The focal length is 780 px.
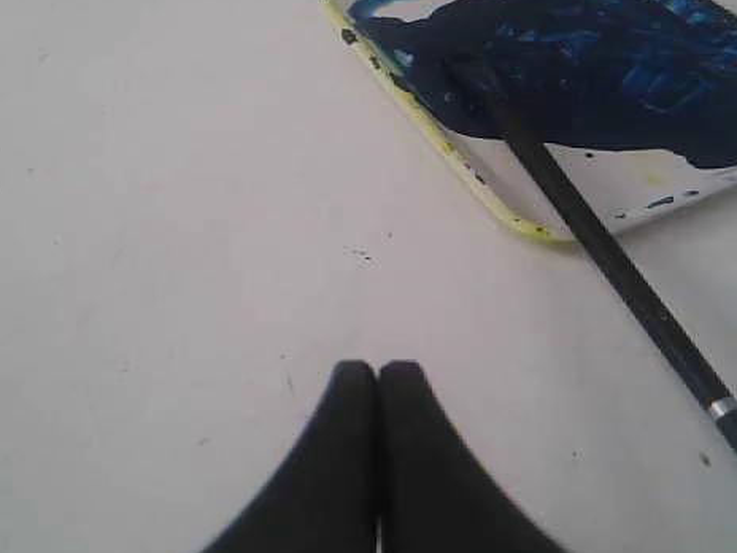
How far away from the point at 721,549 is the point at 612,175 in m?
0.17

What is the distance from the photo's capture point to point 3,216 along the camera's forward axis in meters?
0.35

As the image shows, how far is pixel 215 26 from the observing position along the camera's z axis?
0.47 metres

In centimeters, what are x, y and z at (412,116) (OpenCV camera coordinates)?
(2.1, -7.7, 37.1)

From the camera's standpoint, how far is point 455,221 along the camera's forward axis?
0.33 m

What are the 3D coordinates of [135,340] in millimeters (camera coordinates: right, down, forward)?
(-87, 24, 298)

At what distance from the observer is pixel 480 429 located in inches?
10.37

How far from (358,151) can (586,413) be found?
0.551 ft

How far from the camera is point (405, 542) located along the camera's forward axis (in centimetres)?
7.7

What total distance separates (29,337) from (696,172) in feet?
0.93

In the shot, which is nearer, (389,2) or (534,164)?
(534,164)

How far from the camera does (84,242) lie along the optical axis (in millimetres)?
337

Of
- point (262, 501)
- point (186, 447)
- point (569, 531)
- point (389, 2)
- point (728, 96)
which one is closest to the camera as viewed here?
point (262, 501)

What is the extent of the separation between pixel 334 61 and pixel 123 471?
257 millimetres

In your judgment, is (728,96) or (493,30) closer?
(728,96)

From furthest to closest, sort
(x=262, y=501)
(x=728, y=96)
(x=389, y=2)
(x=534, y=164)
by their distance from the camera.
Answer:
(x=389, y=2) > (x=728, y=96) > (x=534, y=164) > (x=262, y=501)

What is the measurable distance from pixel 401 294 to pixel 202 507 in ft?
0.35

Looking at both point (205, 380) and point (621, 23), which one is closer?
point (205, 380)

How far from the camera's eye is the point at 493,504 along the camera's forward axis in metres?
0.08

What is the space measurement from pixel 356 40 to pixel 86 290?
0.20 meters

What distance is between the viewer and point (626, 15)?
44.0 centimetres

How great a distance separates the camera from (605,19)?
438 millimetres

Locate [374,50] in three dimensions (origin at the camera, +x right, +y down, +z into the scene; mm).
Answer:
(3, -124, 421)
